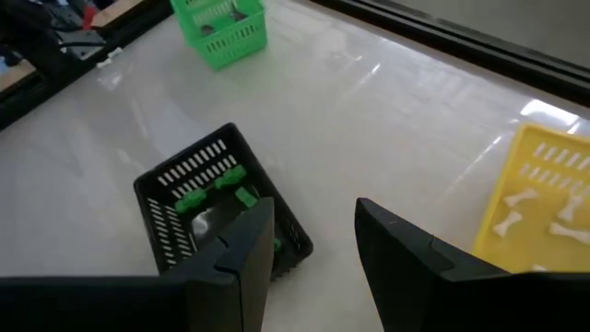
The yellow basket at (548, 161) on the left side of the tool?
Nope
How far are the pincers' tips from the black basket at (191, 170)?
It measures 22.5 cm.
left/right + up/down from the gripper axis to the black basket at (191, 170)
The sideways and vertical offset from the gripper's axis to the black basket at (191, 170) is 11.4 cm to the left and 5.7 cm down.
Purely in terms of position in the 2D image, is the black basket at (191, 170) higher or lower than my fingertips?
In the 2D image, the black basket at (191, 170) appears higher than the fingertips.
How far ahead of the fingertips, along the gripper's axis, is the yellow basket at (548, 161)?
About 12.2 cm, forward only.
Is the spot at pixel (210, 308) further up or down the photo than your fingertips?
In the photo, the spot at pixel (210, 308) appears further down.
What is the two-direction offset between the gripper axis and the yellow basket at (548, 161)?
Go 18.9 cm to the right and 2.5 cm down.
